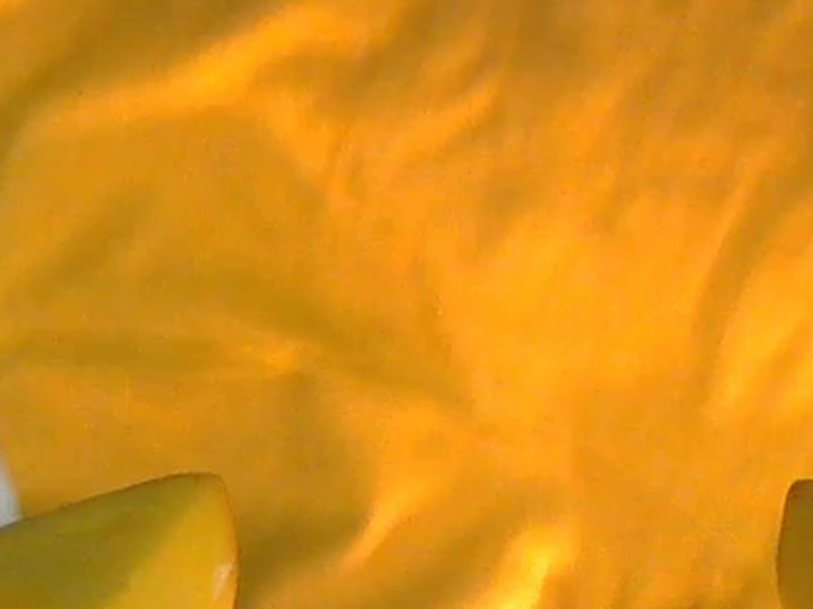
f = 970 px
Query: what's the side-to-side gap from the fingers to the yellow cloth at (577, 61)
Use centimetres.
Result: 1.5cm right or so.
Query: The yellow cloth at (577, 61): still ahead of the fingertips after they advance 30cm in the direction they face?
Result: No.
